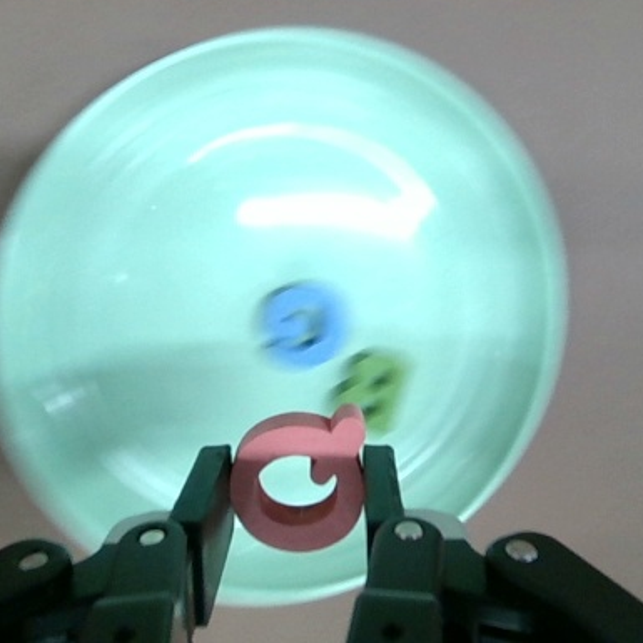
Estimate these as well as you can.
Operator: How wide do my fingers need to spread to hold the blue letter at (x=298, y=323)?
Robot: around 3 cm
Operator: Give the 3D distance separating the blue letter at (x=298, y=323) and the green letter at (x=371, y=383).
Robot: around 4 cm
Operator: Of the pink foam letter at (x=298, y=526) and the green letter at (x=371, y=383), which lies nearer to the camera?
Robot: the pink foam letter
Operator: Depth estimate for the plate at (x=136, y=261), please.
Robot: around 22 cm
